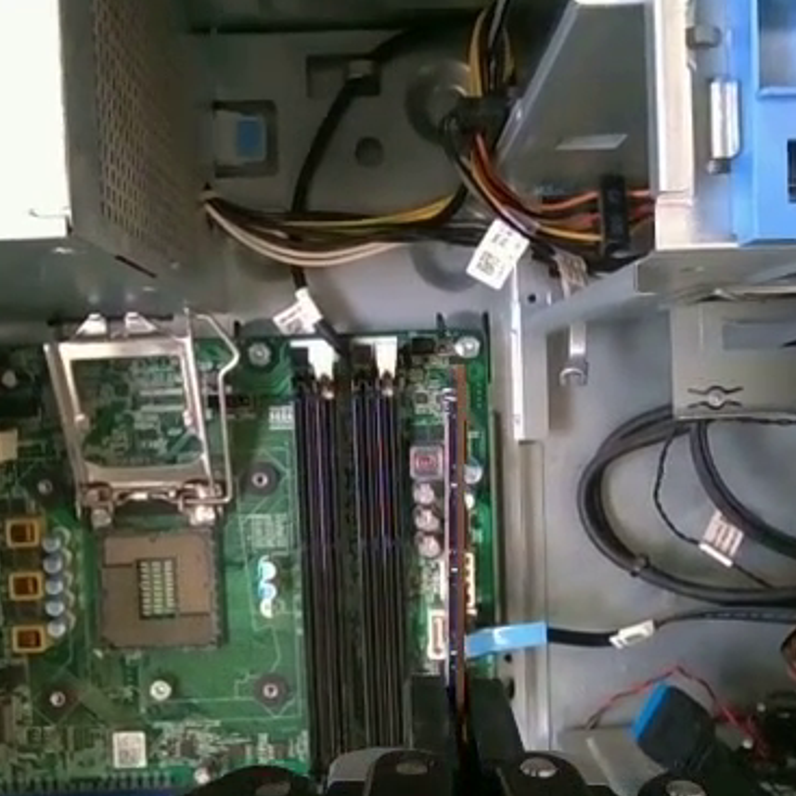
Grasp planning: width of the processor socket, in cm?

3.9 centimetres

Report the depth value at the processor socket. [cm]

29.7 centimetres

